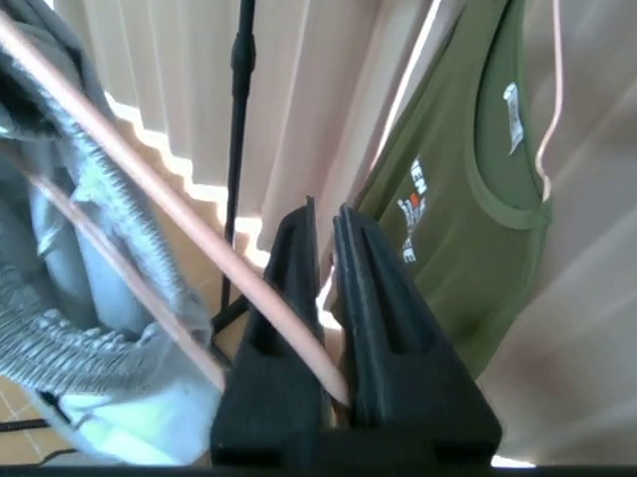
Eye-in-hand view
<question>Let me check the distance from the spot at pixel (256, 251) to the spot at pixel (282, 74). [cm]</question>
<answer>The distance is about 59 cm.</answer>
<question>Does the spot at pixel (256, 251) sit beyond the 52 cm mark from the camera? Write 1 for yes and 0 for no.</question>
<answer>1</answer>
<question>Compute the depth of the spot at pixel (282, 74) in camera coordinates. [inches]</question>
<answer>About 31 in from the camera.</answer>
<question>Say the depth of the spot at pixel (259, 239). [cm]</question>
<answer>The spot at pixel (259, 239) sits about 123 cm away.</answer>
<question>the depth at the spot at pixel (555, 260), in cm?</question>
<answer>68 cm from the camera.</answer>
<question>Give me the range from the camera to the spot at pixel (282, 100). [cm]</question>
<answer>Maybe 83 cm.</answer>
